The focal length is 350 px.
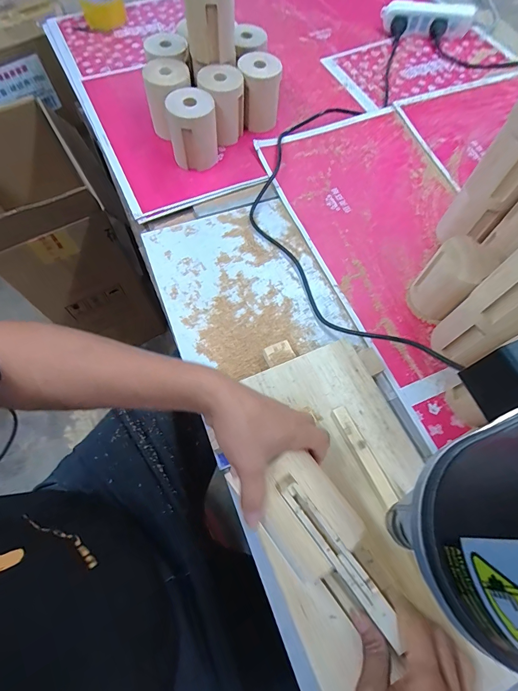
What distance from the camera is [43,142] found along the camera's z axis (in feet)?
3.247

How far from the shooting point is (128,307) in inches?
40.67

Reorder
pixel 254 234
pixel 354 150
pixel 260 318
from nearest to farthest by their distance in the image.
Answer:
pixel 260 318
pixel 254 234
pixel 354 150

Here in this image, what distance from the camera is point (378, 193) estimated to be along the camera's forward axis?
0.641 m

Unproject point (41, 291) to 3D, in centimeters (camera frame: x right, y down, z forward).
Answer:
(-53.4, -13.4, 85.9)

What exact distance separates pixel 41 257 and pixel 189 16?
1.797ft

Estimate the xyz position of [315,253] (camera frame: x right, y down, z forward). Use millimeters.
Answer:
(95, -154, 585)

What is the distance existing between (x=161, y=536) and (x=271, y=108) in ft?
2.450

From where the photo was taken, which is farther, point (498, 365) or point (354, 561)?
point (354, 561)

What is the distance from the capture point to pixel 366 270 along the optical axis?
0.573 metres

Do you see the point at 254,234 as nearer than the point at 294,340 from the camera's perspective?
No

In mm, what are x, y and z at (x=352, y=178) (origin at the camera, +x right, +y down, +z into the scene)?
(175, -313, 655)

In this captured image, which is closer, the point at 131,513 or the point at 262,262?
the point at 131,513

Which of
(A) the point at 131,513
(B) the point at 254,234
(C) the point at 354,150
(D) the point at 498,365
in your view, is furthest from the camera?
(C) the point at 354,150

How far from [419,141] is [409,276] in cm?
32.3

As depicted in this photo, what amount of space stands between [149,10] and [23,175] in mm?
579

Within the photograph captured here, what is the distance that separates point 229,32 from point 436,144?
0.432m

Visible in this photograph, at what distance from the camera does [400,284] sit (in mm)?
565

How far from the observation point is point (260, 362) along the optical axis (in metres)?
0.494

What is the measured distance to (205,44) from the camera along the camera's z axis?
585 millimetres

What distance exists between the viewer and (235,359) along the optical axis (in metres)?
0.499

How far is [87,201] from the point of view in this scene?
27.55 inches

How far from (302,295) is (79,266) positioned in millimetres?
613
